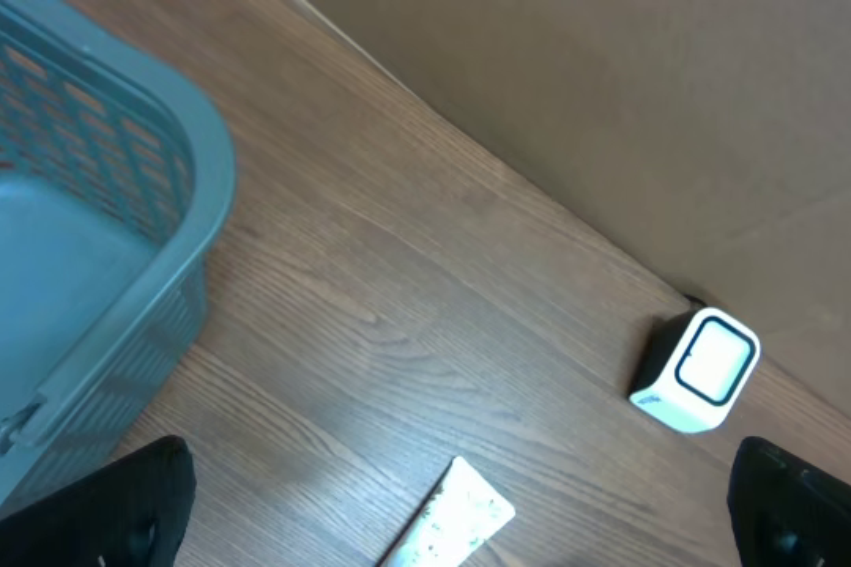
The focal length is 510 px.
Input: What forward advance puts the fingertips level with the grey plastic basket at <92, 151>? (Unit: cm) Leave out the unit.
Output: 28.3
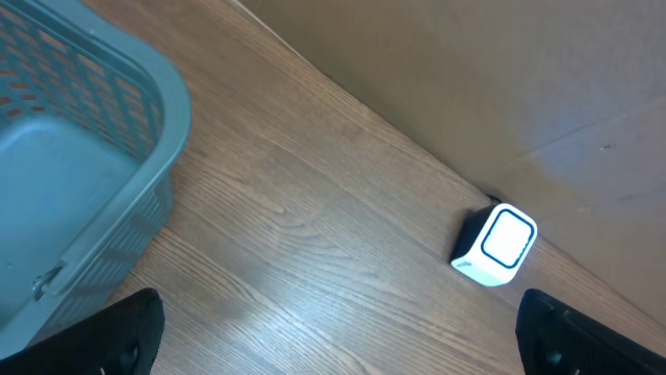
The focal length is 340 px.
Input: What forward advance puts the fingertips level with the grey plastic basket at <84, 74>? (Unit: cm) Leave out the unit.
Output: 24.7
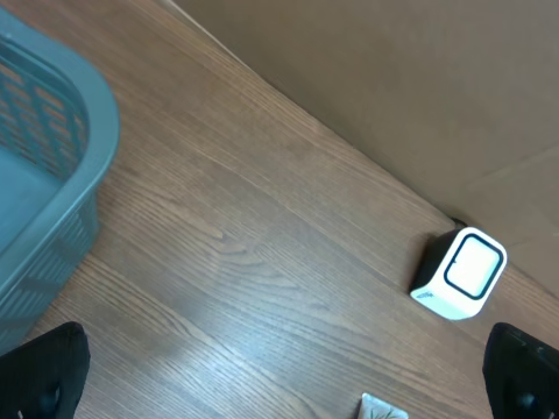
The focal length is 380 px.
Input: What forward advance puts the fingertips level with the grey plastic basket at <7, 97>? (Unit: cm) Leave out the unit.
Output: 26.4
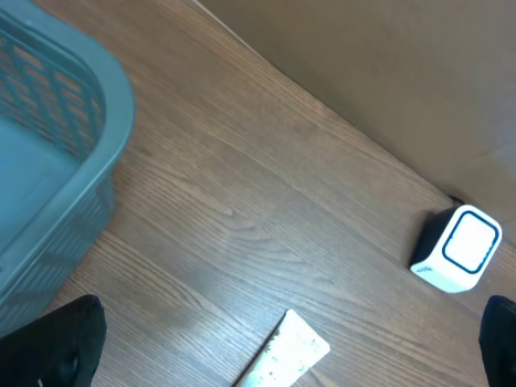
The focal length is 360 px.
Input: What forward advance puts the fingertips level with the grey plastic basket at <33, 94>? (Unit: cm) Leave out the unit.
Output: 28.4
